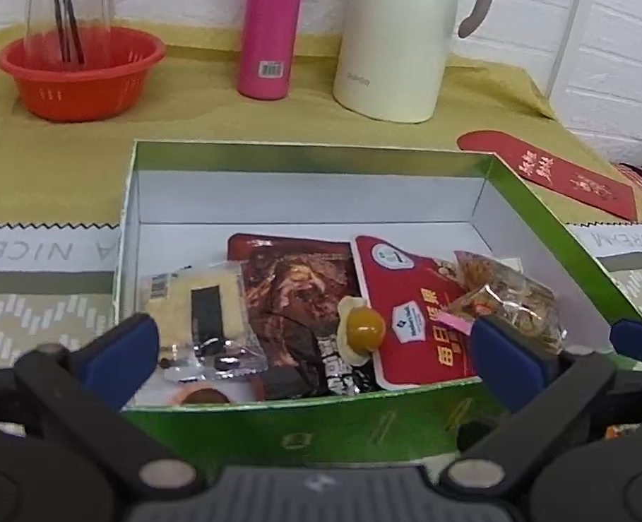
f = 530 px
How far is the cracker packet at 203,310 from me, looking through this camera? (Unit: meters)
0.284 m
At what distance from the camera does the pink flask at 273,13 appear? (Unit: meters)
0.537 m
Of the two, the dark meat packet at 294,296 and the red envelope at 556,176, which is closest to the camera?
The dark meat packet
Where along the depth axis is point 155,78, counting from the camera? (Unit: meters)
0.581 m
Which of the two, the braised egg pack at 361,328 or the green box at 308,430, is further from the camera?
The braised egg pack
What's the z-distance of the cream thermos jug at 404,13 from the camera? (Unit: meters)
0.533 m
